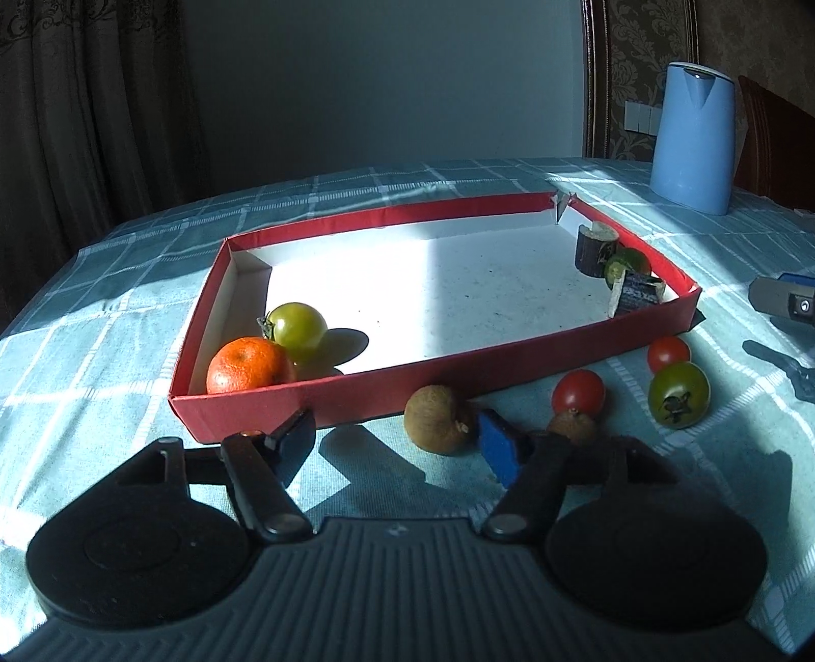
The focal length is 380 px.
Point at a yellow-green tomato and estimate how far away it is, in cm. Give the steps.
Location: (298, 328)
Edges: (277, 306), (317, 348)
Apparent size = sqrt((317 - 277)^2 + (348 - 306)^2) = 58 px
Real size ≈ 3.1 cm
Depth = focal length * real size / apparent size = 380 * 3.1 / 58 = 20.3 cm
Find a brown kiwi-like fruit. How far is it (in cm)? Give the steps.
Location: (437, 417)
Edges: (440, 385), (440, 454)
Apparent size = 454 - 385 = 69 px
Real size ≈ 2.9 cm
Depth = focal length * real size / apparent size = 380 * 2.9 / 69 = 16.0 cm
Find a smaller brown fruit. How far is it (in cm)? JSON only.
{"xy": [572, 425], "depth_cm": 13.7}
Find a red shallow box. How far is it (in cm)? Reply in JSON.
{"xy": [356, 392], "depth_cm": 16.1}
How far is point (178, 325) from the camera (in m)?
0.25
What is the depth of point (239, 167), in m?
1.14
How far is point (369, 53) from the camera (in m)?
0.91
